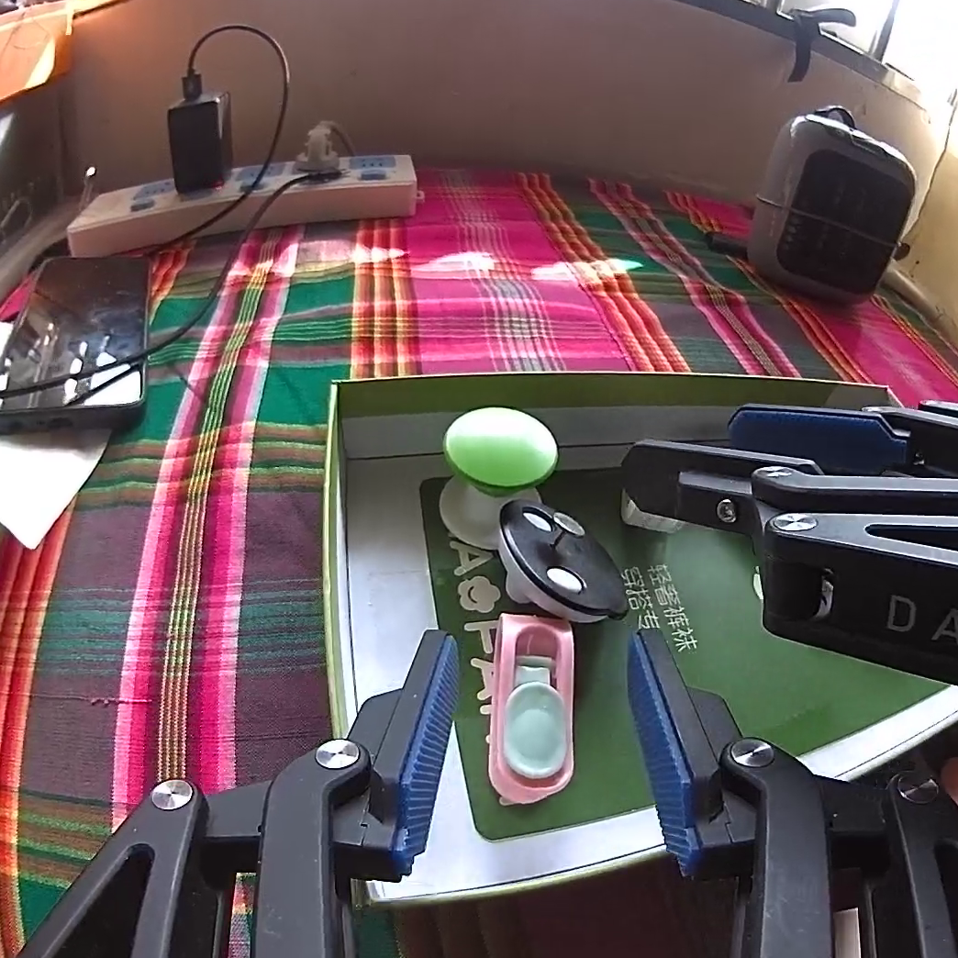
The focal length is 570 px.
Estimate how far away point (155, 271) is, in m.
0.27
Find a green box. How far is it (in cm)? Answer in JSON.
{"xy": [848, 715], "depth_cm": 15.7}
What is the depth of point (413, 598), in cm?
16.1
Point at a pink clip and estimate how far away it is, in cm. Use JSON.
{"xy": [521, 636], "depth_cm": 13.9}
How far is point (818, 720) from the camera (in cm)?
15.5
